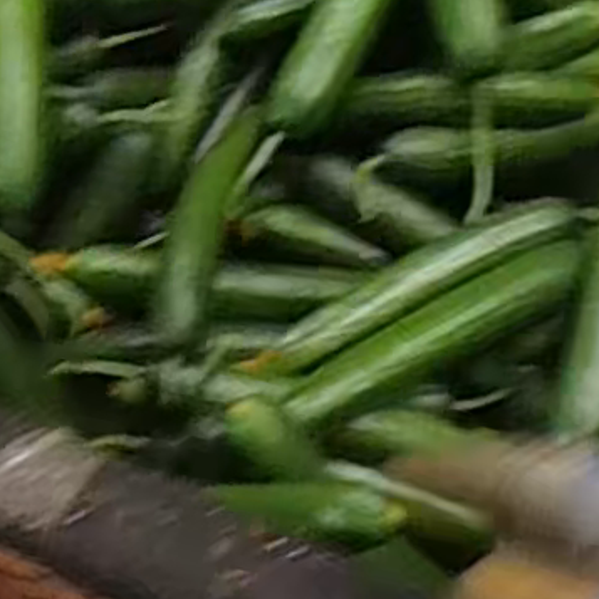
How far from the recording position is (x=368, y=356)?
0.507 m

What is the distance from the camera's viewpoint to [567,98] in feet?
2.030

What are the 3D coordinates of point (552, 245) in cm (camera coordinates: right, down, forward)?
(13.5, -2.9, 55.7)

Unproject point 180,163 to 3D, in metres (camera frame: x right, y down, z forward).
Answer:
(-0.071, -0.082, 0.599)

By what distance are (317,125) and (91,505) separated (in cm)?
27.3

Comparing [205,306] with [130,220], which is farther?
[130,220]

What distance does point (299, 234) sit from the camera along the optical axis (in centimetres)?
60.4

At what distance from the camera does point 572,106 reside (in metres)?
0.621

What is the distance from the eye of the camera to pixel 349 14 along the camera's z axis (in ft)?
1.873

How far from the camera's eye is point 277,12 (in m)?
0.622

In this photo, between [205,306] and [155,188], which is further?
[155,188]

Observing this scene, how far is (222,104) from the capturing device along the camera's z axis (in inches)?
24.14

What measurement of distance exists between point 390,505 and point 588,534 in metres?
0.141

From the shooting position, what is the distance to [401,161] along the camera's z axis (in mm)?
592

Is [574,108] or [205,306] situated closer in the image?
[205,306]

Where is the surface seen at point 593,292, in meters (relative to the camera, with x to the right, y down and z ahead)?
(0.148, -0.004, 0.533)

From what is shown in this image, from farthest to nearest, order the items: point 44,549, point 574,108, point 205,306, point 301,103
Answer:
point 574,108
point 301,103
point 205,306
point 44,549

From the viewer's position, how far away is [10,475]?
38.6cm

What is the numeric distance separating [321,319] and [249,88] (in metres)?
0.168

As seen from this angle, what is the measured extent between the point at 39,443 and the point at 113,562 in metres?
0.056

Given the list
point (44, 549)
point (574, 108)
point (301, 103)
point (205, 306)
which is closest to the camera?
point (44, 549)

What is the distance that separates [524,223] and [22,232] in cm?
27.4

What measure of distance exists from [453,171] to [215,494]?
28.0 cm
